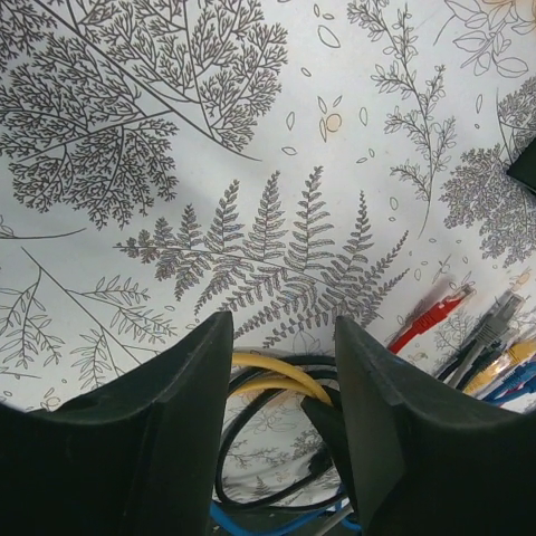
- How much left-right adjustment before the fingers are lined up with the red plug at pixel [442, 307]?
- Approximately 10.3 centimetres to the right.
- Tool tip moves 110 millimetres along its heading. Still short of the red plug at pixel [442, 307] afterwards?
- no
